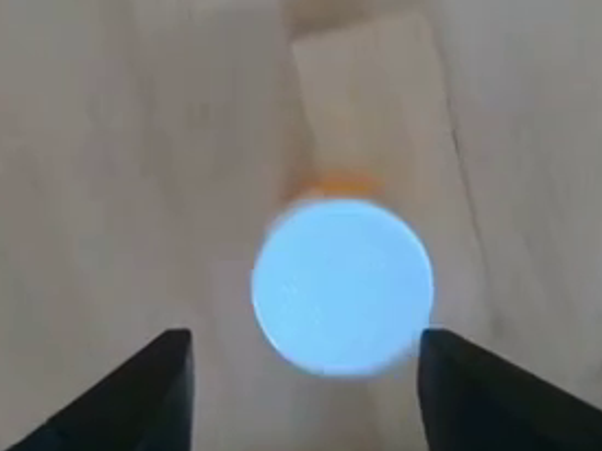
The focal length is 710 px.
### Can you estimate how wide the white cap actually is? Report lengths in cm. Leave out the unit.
4.6

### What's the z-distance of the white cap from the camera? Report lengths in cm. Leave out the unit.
18.0

